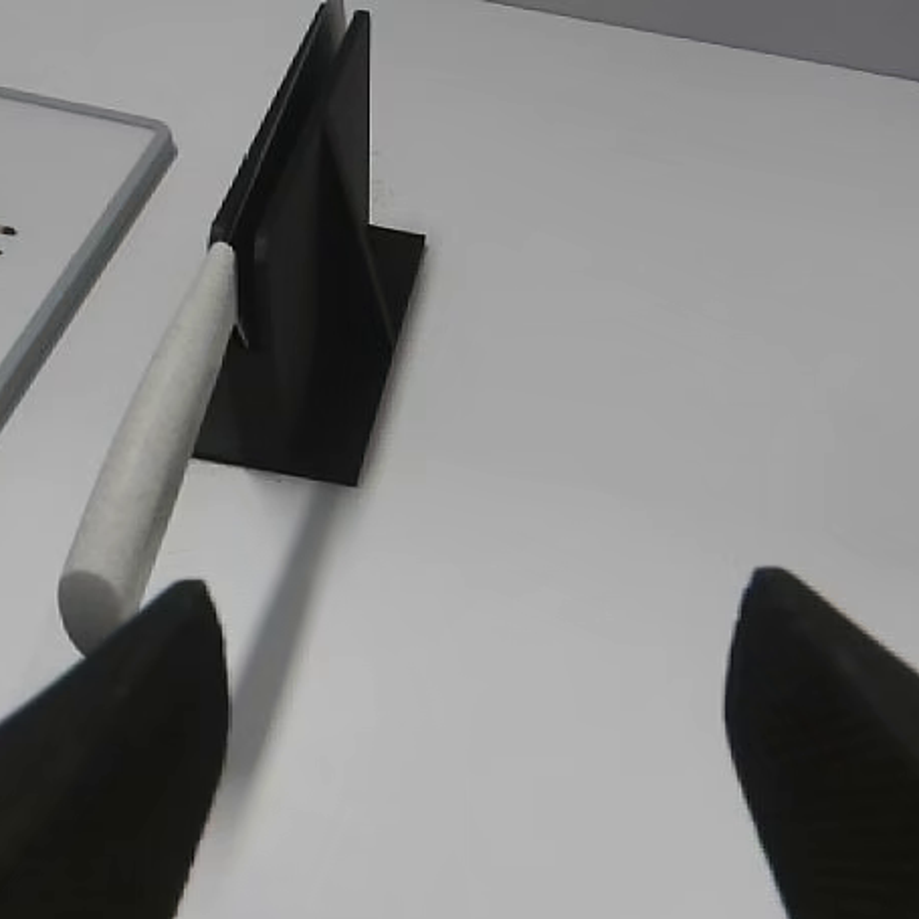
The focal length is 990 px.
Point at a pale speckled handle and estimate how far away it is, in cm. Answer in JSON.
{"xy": [148, 453], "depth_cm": 27.4}
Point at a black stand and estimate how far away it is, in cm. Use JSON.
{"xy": [314, 275], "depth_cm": 40.0}
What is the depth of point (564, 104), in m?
0.595
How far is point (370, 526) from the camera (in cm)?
40.7
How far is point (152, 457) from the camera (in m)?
0.274
